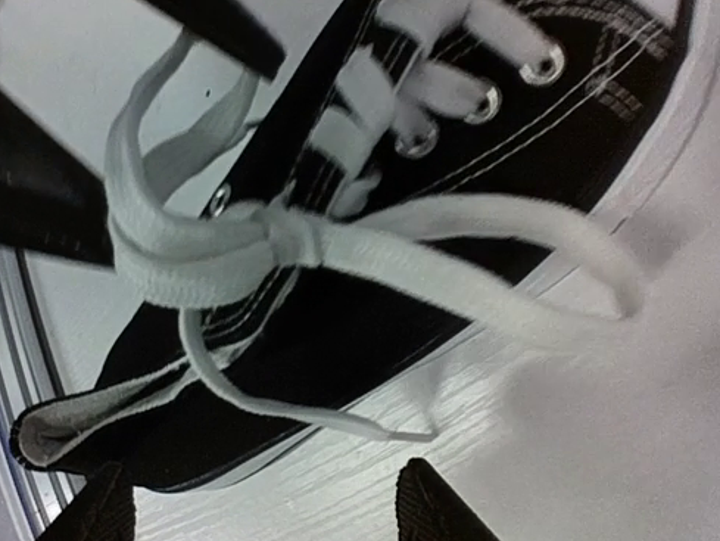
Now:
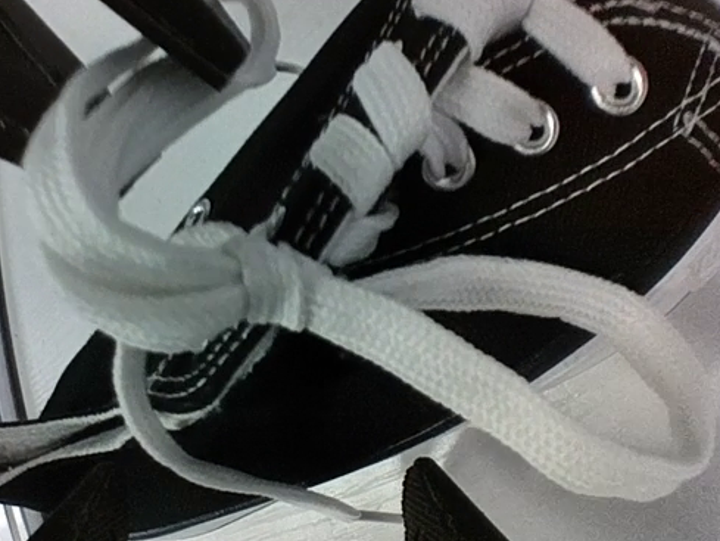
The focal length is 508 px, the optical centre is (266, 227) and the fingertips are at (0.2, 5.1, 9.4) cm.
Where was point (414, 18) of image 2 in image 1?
[379, 25]
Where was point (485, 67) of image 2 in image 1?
[437, 58]
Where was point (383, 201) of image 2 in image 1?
[368, 168]
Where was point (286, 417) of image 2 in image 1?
[309, 350]
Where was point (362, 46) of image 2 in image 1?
[341, 50]
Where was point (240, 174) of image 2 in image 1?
[252, 163]
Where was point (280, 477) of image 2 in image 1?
[318, 403]
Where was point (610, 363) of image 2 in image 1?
[571, 279]
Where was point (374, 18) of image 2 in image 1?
[348, 27]
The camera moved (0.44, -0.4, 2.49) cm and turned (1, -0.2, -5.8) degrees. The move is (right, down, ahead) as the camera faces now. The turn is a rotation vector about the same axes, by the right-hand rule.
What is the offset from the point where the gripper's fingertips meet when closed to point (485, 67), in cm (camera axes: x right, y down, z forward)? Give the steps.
In image 1: (437, 58)
Lens distortion: too large to triangulate
Depth by eye ~ 7.5 cm
Right of the camera ~ 3.6 cm
Down from the camera ~ -2.6 cm
From the fingertips = (right, down, depth) - fingertips = (3.6, -2.6, 7.5) - (0.2, 5.1, 9.4) = (3.4, -7.7, -1.9) cm
Between the fingers? no
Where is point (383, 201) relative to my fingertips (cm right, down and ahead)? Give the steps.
In image 1: (368, 168)
Lens distortion: small
With the camera's turn undone = (368, 168) rotated by (-1, 0.2, 5.8) degrees = (375, 188)
Shift in y = 188 - 201 = -13 px
Pixels from centre = 188 - 227 = -39 px
Depth = (focal length * move down - pixels from centre * move ahead) / shift = (508 * (-0.4) - (-39) * 2.49) / (-13) = (-203.2 - (-97.11)) / (-13) = -106.09 / (-13) = 8.2 cm
Right of the camera = (x - centre x) * depth / focal length = (383 - 266) * 8.2 / 508 = 1.9 cm
Down from the camera = (y - centre y) * depth / focal length = (201 - 227) * 8.2 / 508 = -0.4 cm
From the fingertips = (right, down, depth) - fingertips = (1.9, -0.4, 8.2) - (0.2, 5.1, 9.4) = (1.7, -5.5, -1.2) cm
Between the fingers? no
